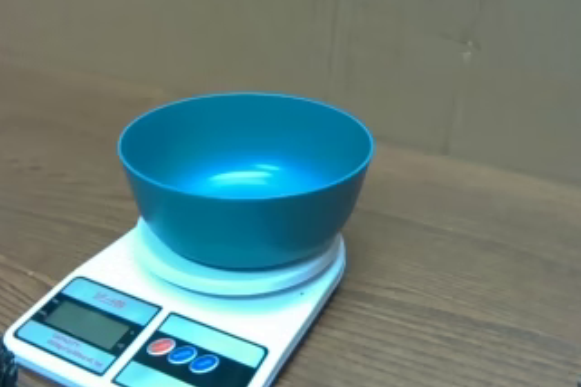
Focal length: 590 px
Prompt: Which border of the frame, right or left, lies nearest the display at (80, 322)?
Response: left

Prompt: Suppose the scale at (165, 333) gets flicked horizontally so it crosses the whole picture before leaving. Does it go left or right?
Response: right

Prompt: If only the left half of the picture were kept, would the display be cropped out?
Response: no

